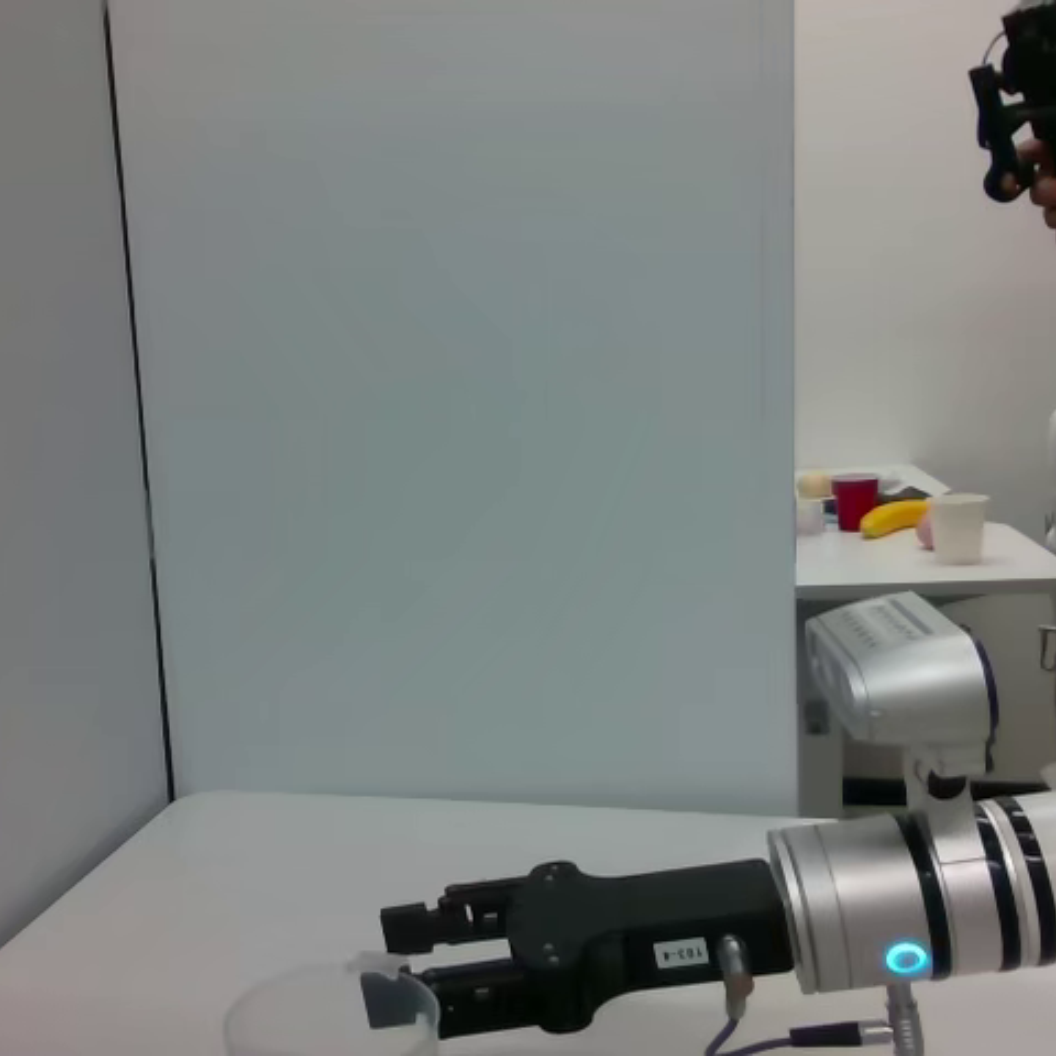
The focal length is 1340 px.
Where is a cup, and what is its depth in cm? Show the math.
Position in the image: (955, 515)
Opposite edges: (958, 493), (958, 562)
Size in pixels = 562 - 493 = 69 px
True size: about 8.5 cm
Distance from the camera = focal length * true size / size in pixels = 1340 * 8.5 / 69 = 165.1 cm
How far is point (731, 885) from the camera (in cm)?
43.1
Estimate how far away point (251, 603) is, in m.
0.859
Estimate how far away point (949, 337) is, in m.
2.248
